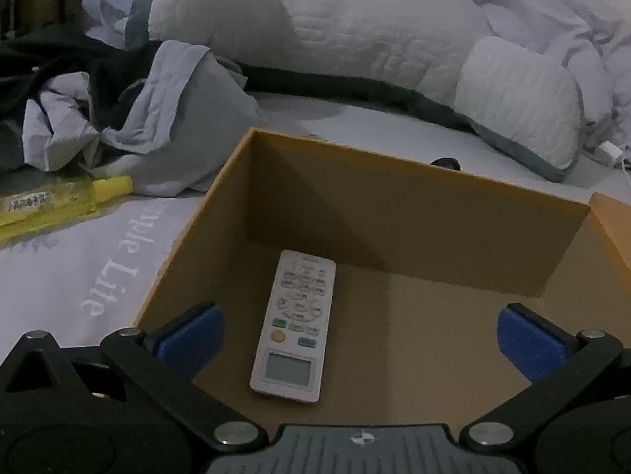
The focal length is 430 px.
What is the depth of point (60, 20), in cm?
108.0
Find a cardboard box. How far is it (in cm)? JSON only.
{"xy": [431, 249], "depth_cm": 36.0}
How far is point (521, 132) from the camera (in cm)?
65.0
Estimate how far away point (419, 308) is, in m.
0.35
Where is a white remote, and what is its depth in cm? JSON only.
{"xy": [293, 335], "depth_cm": 28.3}
